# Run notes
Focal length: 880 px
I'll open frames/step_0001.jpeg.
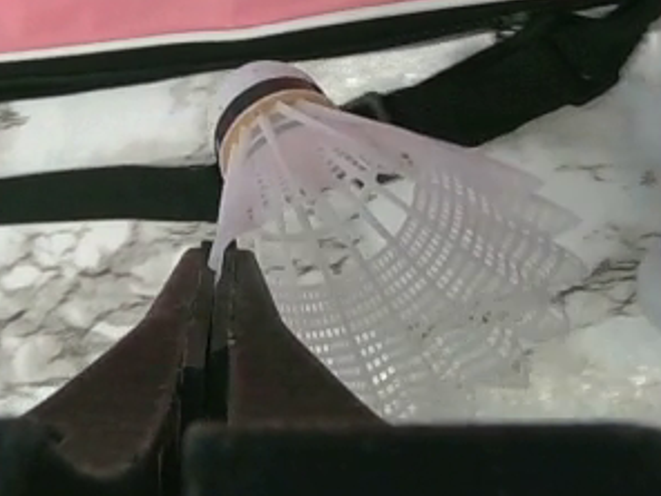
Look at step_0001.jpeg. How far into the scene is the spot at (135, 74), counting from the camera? 10.8 inches
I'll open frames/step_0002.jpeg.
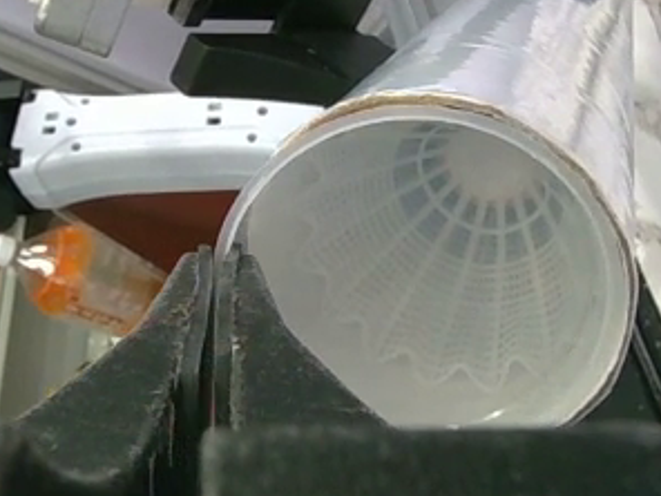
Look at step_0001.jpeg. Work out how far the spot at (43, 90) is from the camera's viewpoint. 11.7 inches
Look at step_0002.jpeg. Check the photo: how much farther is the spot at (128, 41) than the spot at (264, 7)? 18.4 inches
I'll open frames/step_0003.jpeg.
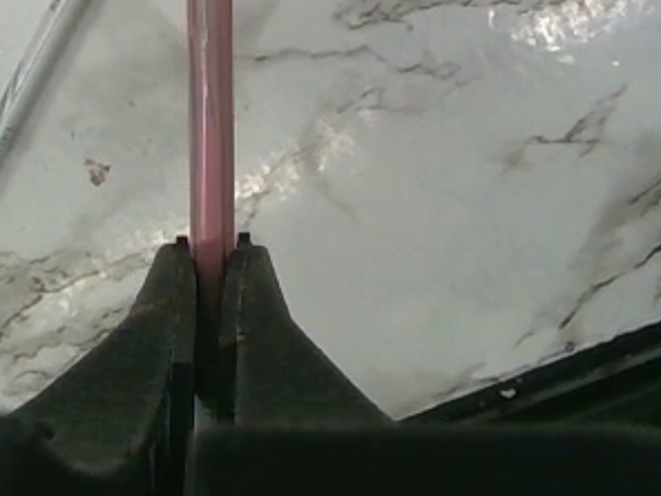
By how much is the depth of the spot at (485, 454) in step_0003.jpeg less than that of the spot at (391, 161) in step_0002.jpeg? 5.2 inches
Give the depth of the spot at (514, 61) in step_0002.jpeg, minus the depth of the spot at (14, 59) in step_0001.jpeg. -4.3 inches
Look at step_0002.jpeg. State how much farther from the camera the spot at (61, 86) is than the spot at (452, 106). 25.1 inches
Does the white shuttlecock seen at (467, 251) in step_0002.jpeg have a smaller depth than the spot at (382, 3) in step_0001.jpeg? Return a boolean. true
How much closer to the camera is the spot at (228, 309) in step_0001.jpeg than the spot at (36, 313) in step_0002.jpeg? 90.5 inches
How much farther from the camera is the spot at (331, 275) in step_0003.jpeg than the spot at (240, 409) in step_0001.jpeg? 6.7 inches
